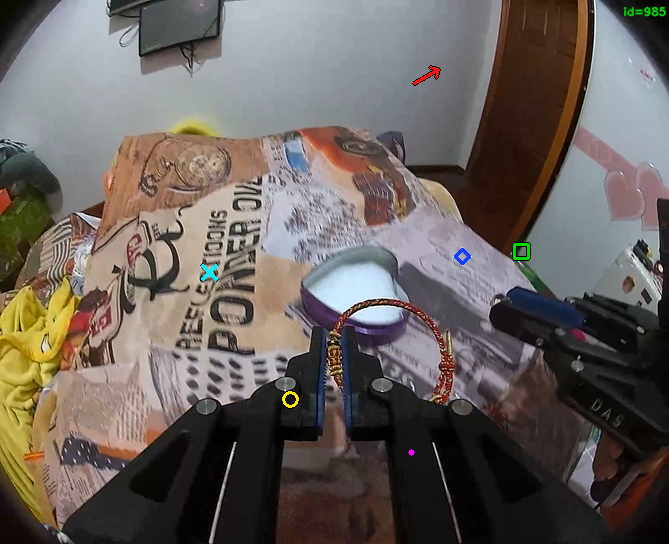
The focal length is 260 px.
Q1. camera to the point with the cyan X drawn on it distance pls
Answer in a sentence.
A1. From the lens, the point with the cyan X drawn on it is about 0.257 m away.

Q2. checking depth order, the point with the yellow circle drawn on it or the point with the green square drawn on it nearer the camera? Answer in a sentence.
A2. In the depth comparison of the point with the yellow circle drawn on it and the point with the green square drawn on it, the closer one is the point with the yellow circle drawn on it.

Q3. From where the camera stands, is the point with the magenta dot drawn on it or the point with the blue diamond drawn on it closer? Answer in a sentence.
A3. Looking at the point with the magenta dot drawn on it and the point with the blue diamond drawn on it, the camera sits closer to the point with the magenta dot drawn on it.

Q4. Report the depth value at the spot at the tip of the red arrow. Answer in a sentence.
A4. Measured from the camera, the spot at the tip of the red arrow is 1.241 m away.

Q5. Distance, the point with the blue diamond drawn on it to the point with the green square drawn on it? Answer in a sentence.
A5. As the crow flies, the point with the blue diamond drawn on it to the point with the green square drawn on it is 1.114 m.

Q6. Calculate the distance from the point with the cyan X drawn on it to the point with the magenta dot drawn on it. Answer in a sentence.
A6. distance from the point with the cyan X drawn on it to the point with the magenta dot drawn on it is roughly 0.262 m

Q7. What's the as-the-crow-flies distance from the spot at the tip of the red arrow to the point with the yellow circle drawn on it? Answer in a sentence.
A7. The Euclidean distance from the spot at the tip of the red arrow to the point with the yellow circle drawn on it measures 1.961 m.

